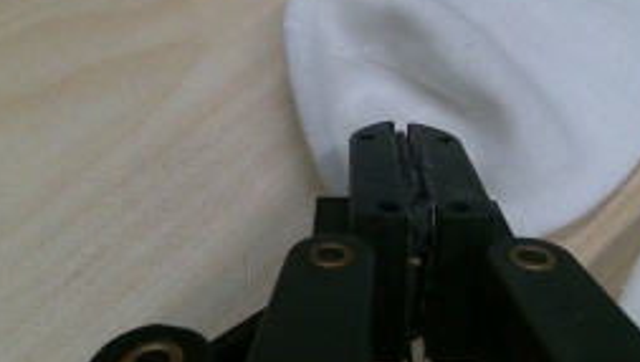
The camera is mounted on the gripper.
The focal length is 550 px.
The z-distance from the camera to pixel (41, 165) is 117 mm.
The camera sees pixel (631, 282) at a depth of 109 mm.
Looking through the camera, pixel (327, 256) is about 72 mm away.
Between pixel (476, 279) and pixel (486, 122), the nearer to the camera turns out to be pixel (476, 279).
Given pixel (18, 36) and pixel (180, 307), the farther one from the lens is pixel (18, 36).
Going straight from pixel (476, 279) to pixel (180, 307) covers 59 mm.
